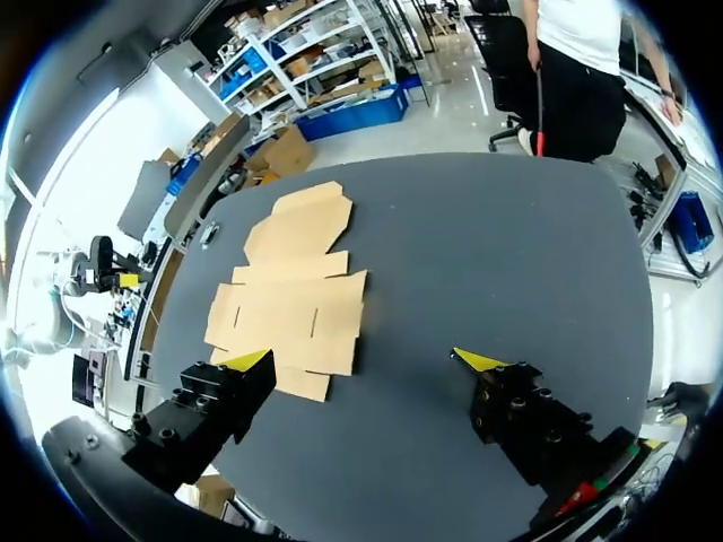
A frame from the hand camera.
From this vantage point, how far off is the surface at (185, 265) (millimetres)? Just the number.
657

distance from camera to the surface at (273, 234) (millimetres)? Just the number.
472

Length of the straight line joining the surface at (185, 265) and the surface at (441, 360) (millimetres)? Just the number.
823

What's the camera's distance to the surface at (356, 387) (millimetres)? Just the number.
261

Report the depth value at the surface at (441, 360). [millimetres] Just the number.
237

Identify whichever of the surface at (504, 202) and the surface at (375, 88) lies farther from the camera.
surface at (375, 88)

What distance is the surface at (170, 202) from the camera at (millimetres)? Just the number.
1856

